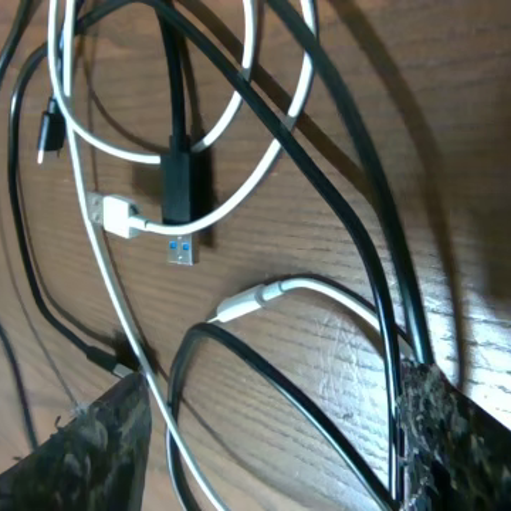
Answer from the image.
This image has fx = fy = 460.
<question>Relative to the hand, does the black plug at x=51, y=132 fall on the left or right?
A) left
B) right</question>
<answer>A</answer>
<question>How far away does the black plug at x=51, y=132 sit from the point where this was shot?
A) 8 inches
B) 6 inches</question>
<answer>A</answer>
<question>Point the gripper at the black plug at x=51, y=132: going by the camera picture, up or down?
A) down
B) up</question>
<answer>B</answer>
